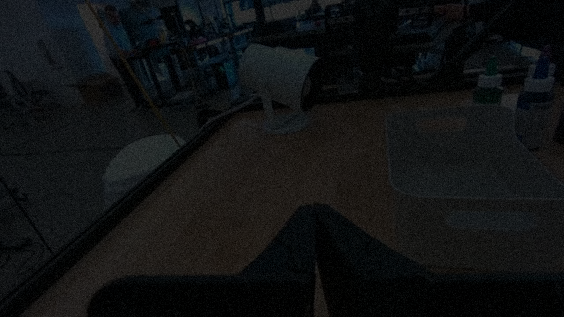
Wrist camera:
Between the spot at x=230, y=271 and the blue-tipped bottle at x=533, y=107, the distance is 16.9 inches.
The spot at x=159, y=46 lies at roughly 144.6 inches from the camera.
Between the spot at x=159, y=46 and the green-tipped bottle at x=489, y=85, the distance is 158.5 inches.
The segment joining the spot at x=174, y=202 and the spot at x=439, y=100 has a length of 22.7 inches.
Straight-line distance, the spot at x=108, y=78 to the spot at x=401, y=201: 249.4 inches.
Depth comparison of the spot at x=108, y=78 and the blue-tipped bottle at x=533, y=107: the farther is the spot at x=108, y=78.
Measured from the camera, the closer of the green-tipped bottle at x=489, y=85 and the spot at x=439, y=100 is the green-tipped bottle at x=489, y=85.
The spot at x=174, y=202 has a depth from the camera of 17.7 inches.
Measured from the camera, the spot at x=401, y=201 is 9.2 inches away.
